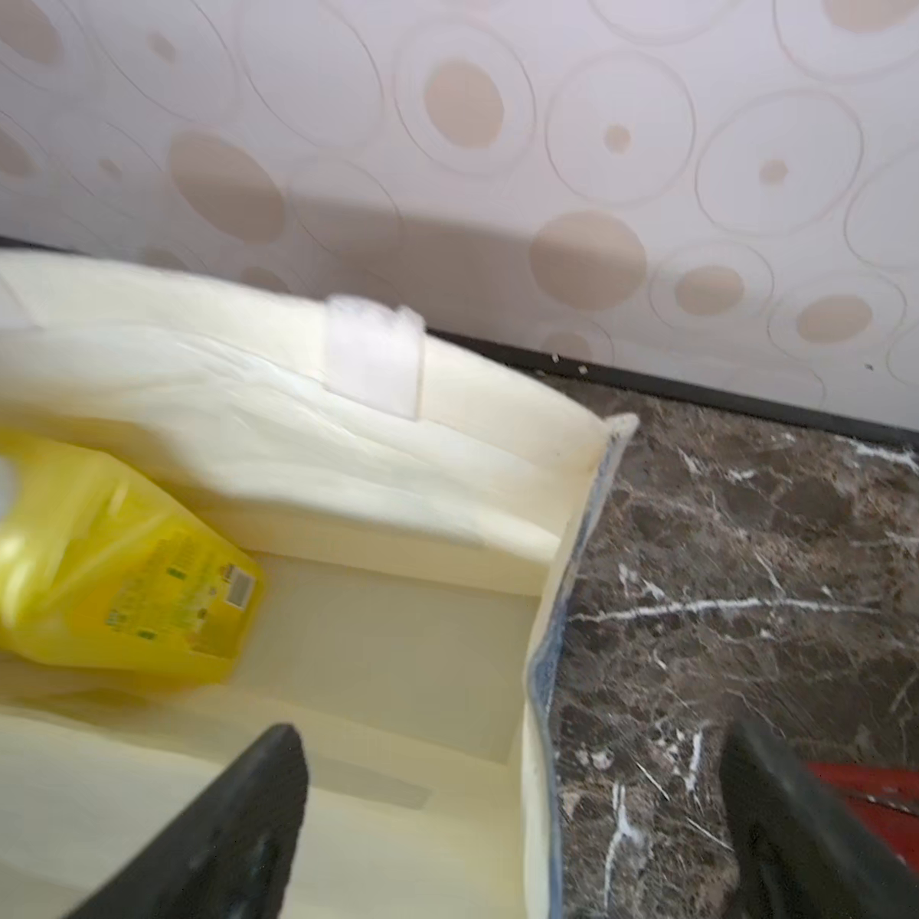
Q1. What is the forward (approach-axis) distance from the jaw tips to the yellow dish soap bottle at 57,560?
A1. Approx. 0.115m

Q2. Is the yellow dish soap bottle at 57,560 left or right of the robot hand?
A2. Left

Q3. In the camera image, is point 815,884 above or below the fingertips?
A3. Below

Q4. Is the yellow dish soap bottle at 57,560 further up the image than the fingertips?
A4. Yes

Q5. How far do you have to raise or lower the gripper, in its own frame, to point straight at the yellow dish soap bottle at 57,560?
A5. Down: 0.048m

